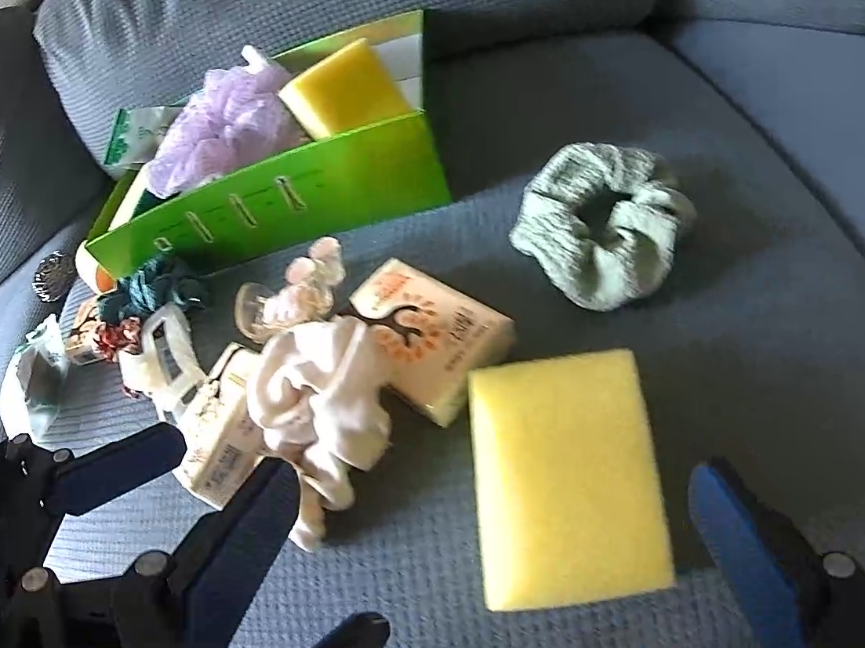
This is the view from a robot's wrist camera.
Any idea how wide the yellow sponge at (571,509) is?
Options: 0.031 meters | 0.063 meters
0.063 meters

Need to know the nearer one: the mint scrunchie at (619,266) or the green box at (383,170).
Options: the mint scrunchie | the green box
the mint scrunchie

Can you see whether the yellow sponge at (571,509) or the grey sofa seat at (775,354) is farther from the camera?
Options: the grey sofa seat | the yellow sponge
the grey sofa seat

